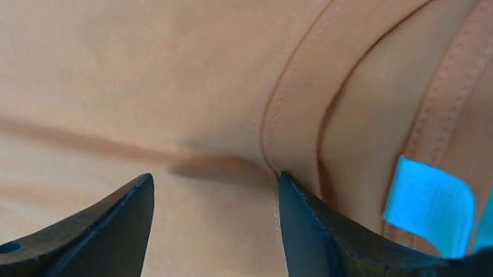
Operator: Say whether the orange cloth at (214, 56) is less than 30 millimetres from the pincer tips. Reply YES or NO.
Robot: NO
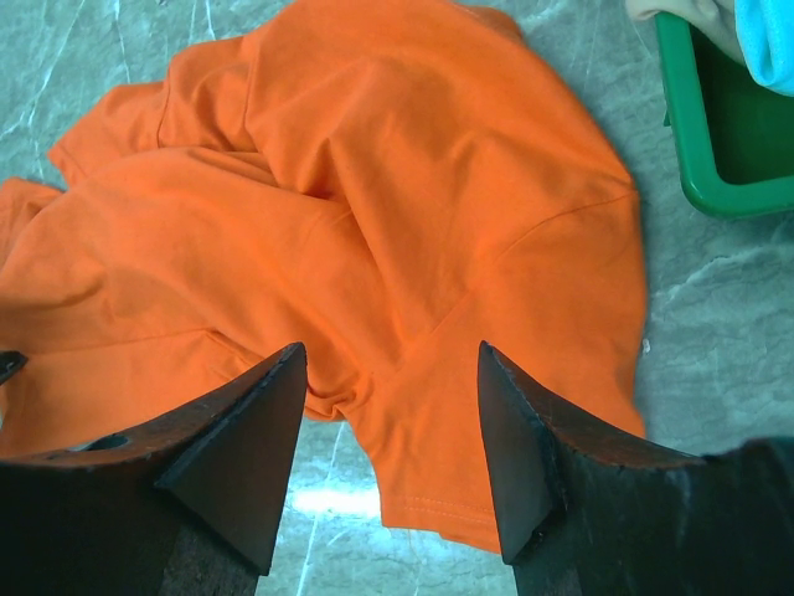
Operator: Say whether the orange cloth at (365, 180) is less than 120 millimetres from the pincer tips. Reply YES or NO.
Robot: NO
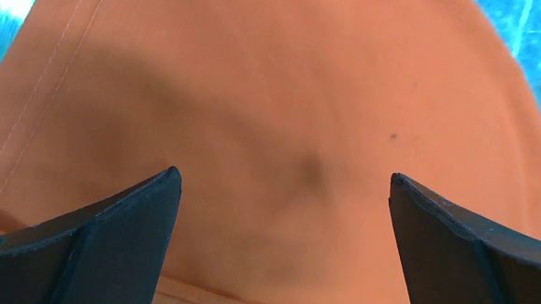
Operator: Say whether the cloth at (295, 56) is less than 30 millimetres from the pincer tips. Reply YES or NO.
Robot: NO
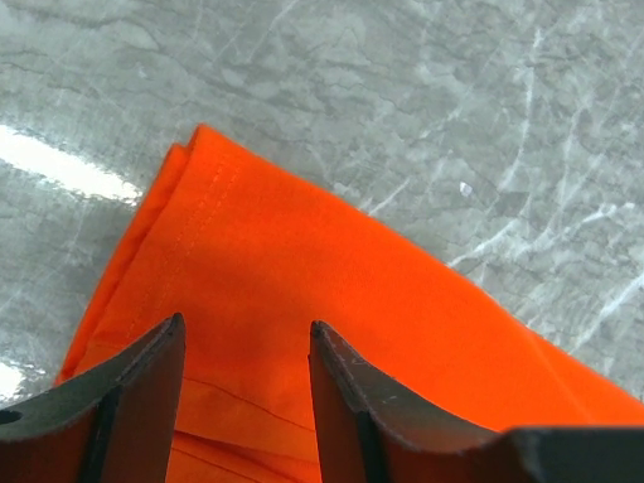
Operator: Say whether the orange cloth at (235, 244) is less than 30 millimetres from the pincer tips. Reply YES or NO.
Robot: NO
